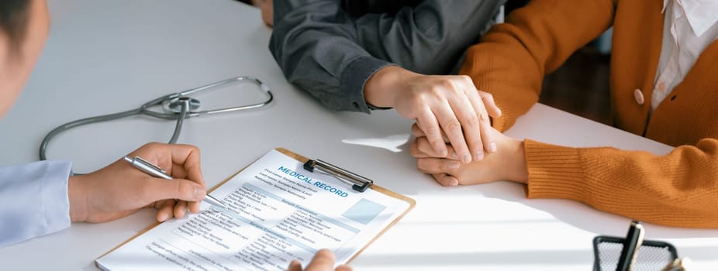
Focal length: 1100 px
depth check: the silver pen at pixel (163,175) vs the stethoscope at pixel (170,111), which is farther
the stethoscope
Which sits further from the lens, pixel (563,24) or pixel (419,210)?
pixel (563,24)
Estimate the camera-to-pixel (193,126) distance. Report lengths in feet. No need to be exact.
roughly 5 feet
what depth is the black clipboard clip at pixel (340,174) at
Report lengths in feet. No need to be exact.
roughly 5 feet
